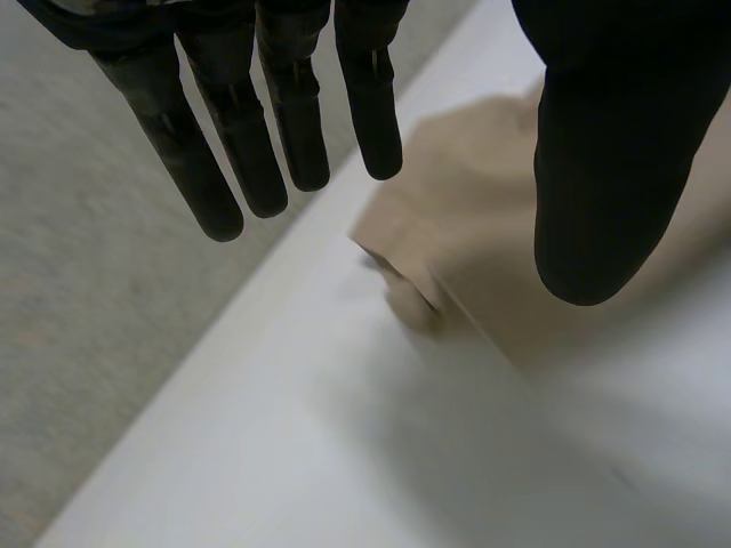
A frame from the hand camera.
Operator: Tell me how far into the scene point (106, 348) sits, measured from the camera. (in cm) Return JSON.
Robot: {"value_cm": 52.7}
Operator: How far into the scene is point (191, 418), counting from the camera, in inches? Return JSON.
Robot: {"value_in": 16.1}
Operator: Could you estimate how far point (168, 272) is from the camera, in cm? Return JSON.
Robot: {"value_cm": 55.5}
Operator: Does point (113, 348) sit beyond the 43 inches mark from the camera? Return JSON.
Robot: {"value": false}
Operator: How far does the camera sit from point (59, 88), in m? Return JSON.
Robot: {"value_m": 0.485}
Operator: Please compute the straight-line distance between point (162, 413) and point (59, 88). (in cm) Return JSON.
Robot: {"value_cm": 37.1}
